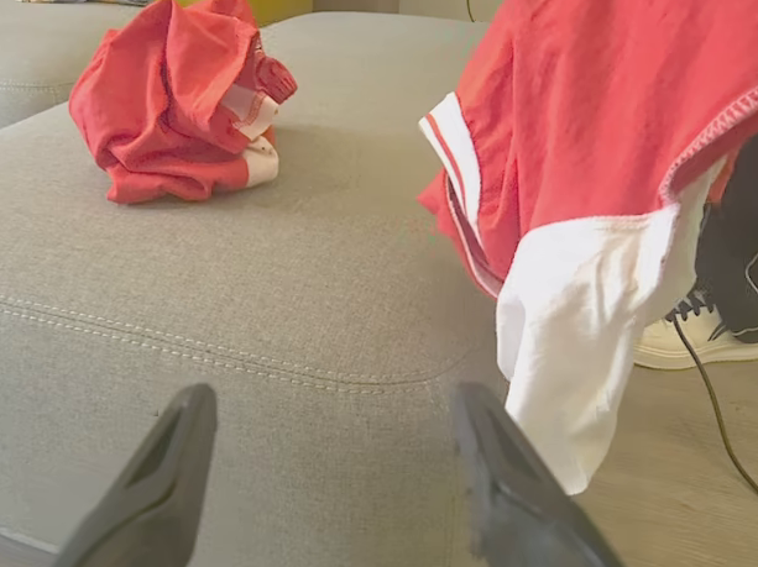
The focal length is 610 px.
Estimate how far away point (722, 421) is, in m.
0.820
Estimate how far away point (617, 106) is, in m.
0.208
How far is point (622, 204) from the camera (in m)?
0.209
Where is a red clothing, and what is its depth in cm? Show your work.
Position in the image: (183, 89)
Edges: (142, 10), (223, 189)
Apparent size = √((223 − 142)² + (189 − 10)²) = 196 px
Real size ≈ 12.3 cm
Distance = focal length × real size / apparent size = 610 × 12.3 / 196 = 38.3 cm
